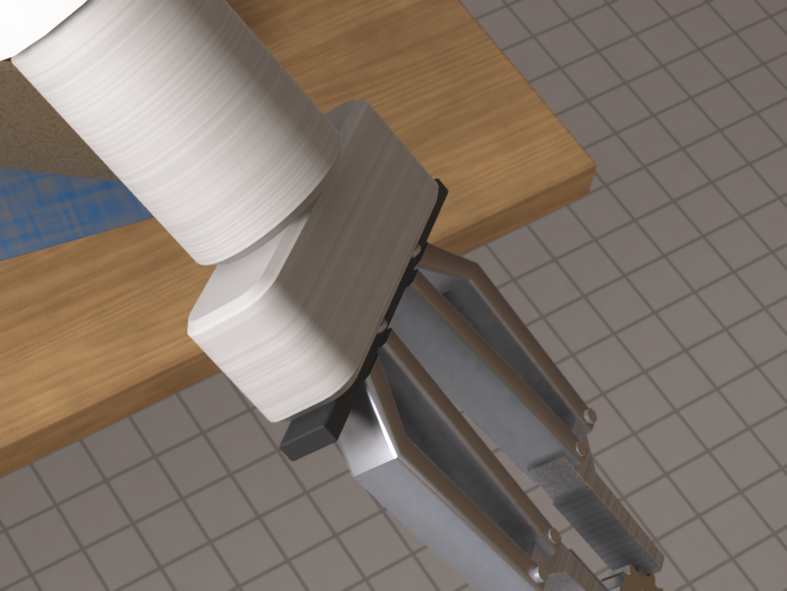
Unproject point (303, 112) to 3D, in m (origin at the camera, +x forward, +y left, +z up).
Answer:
(0.527, 0.024, 0.048)

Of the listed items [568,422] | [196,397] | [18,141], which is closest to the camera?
[568,422]

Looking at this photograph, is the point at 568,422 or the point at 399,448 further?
the point at 568,422

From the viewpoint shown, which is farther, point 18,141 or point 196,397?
point 196,397

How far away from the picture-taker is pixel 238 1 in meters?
1.077

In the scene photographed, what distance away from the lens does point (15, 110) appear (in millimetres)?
962

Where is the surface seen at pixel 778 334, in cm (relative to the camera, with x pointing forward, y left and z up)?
(208.5, -39.7, -4.0)

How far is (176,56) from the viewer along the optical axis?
0.505 m

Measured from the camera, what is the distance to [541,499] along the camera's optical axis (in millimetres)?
1949

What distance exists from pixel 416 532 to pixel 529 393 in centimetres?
6.1

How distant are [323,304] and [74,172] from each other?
0.503 m

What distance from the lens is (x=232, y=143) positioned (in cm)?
51.3

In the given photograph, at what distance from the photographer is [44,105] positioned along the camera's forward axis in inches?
37.68

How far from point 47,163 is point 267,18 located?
153 mm

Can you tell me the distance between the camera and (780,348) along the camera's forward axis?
2075 mm

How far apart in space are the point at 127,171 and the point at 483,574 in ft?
0.482

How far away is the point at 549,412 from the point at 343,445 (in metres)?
0.078

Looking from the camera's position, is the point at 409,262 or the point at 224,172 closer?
the point at 224,172

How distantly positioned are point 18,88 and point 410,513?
0.468 meters

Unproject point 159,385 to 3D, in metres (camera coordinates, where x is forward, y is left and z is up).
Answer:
(0.956, 0.110, -0.043)

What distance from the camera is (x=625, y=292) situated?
2096mm

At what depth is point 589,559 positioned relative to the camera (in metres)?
1.917

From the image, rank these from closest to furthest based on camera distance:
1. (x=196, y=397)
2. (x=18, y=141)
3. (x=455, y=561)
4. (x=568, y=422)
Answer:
1. (x=455, y=561)
2. (x=568, y=422)
3. (x=18, y=141)
4. (x=196, y=397)
